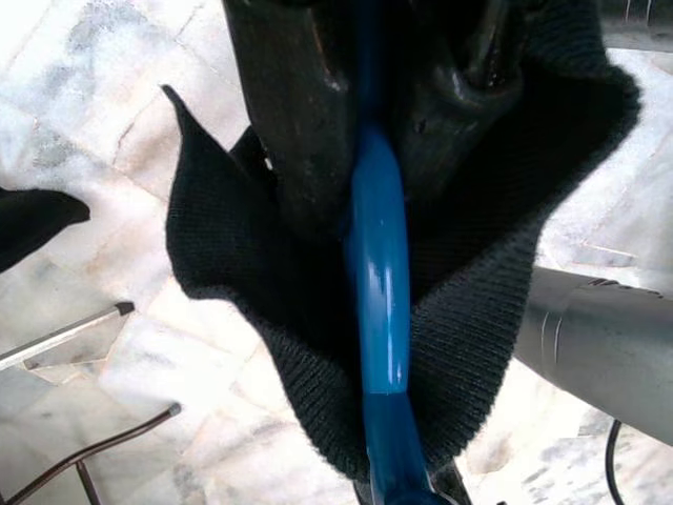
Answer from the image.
Query: Compute the depth of the spot at pixel [89, 453] in camera coordinates. Answer in centimetres. Number only.
Result: 93.7
Query: What depth would a depth sensor at the camera report for the spot at pixel [563, 189] in centimetres? Number only.
Result: 6.3
Query: Estimate how far the spot at pixel [643, 407] lies from the spot at pixel [562, 62] in the physical scene. Answer in centimetres. Number only.
Result: 24.5
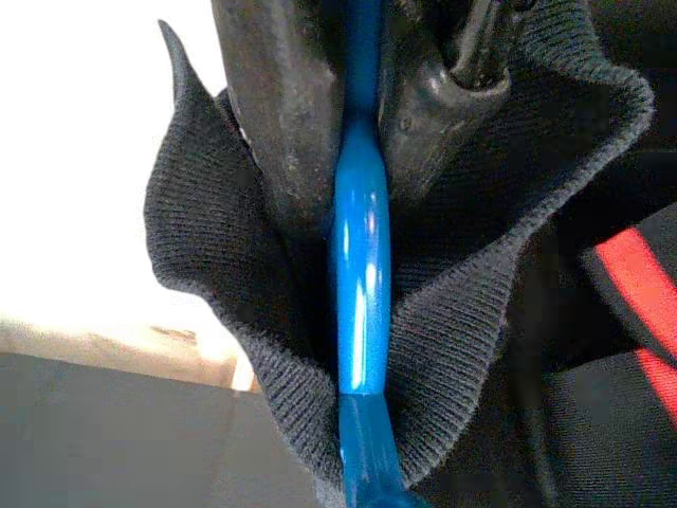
Query: Compute the depth of the spot at pixel [465, 401] in camera coordinates. Answer in centimetres. Number only.
Result: 7.9
Query: What depth would a depth sensor at the camera report for the spot at pixel [351, 83] in centimetres? Number only.
Result: 6.6
Query: Estimate how far the spot at pixel [444, 373] lies from the spot at pixel [264, 171] in the physical scene. Answer in centimetres. Number only.
Result: 4.9
